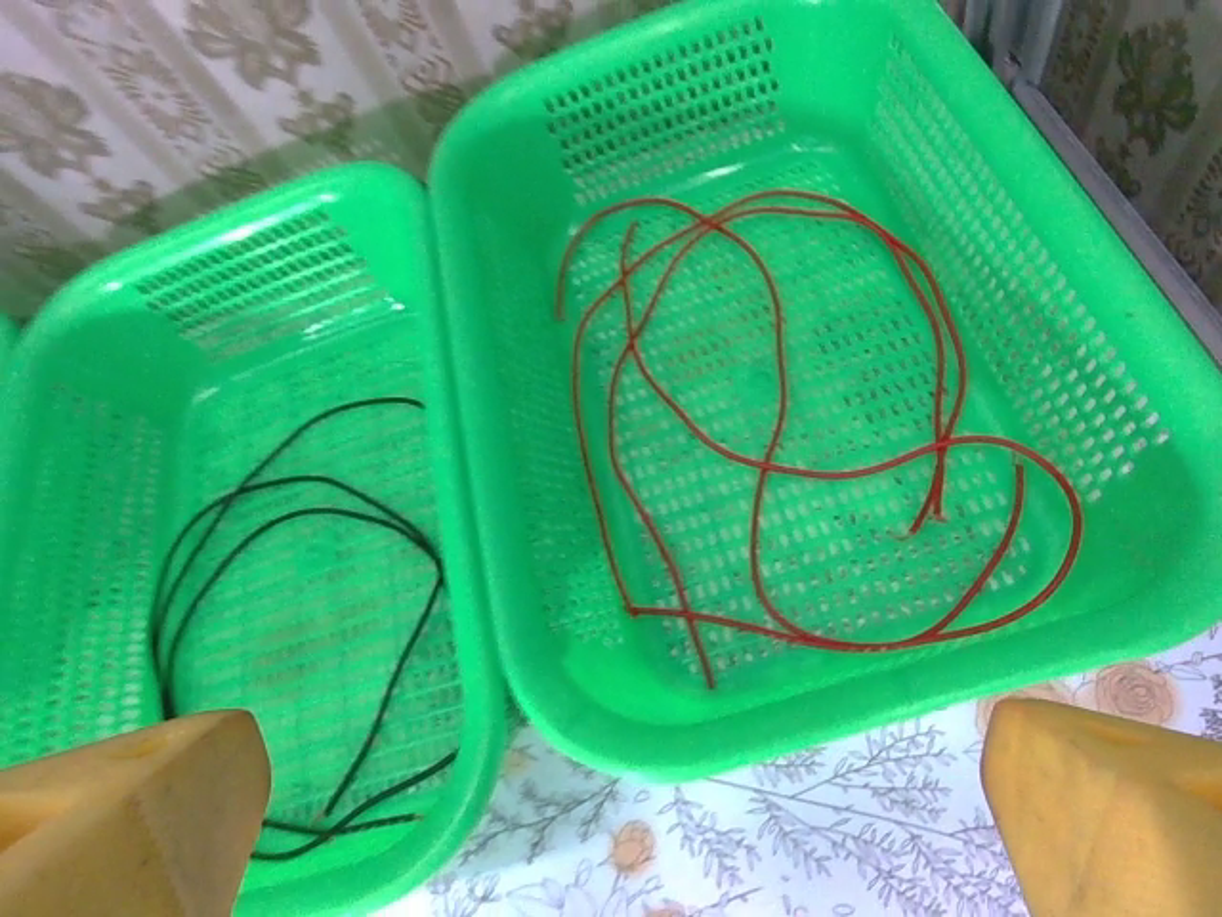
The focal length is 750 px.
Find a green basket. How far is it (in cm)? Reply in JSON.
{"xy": [707, 104], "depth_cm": 43.8}
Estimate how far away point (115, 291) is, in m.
0.442
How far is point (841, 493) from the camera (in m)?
0.362
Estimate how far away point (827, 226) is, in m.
0.429
